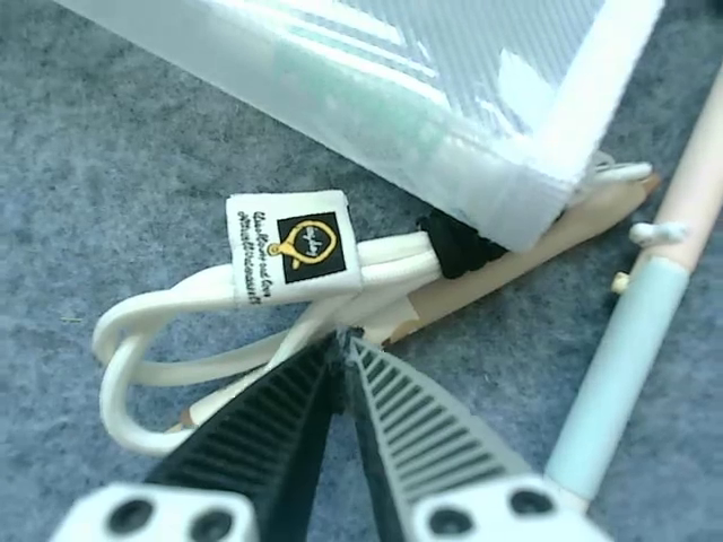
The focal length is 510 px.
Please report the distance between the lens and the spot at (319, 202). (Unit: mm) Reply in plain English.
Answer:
The spot at (319, 202) lies at roughly 118mm from the camera.
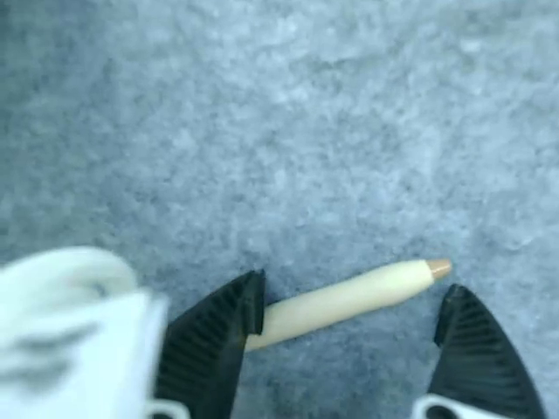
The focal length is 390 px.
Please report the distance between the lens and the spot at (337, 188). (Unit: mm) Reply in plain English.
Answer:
The spot at (337, 188) lies at roughly 105mm from the camera.
